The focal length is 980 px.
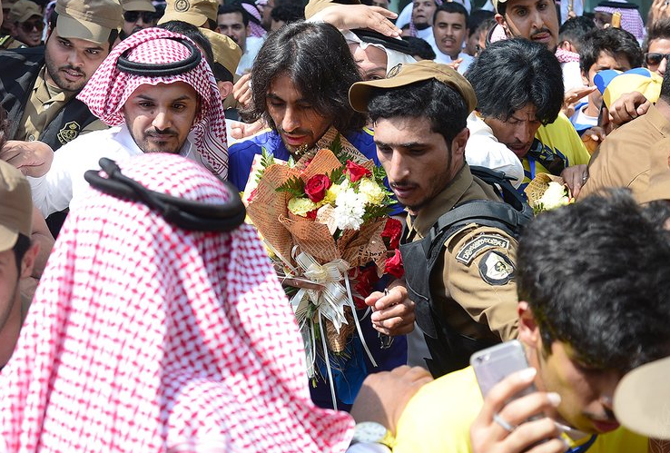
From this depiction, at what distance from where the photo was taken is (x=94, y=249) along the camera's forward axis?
70.1 inches

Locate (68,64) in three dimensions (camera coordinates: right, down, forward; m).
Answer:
(-1.44, -0.87, 5.23)

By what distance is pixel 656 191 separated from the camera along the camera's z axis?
258cm

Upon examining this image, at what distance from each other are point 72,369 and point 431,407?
2.43 feet

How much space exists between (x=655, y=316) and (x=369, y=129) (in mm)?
2018

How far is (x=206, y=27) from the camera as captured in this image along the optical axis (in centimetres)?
697

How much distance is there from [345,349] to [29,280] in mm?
1002

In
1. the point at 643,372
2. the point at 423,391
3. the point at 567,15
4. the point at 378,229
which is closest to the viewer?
the point at 643,372

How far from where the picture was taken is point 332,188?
9.48ft

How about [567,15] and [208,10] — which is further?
[567,15]

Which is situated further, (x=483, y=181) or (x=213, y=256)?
(x=483, y=181)

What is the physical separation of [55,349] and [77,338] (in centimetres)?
5

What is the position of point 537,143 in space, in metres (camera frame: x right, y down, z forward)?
(0.89, -0.36, 4.28)

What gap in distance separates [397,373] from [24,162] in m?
1.98

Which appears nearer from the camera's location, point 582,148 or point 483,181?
point 483,181

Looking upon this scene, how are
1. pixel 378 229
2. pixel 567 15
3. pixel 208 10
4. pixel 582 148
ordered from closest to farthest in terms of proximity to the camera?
pixel 378 229 → pixel 582 148 → pixel 208 10 → pixel 567 15

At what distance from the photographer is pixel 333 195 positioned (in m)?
2.87

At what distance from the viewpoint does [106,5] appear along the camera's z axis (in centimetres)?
539

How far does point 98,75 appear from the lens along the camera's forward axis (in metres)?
3.92

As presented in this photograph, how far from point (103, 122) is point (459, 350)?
2.21 metres

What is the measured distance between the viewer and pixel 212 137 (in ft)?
13.0

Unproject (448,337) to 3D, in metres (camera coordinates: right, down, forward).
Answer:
(0.32, 0.31, 2.76)

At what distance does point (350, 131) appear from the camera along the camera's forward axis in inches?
147
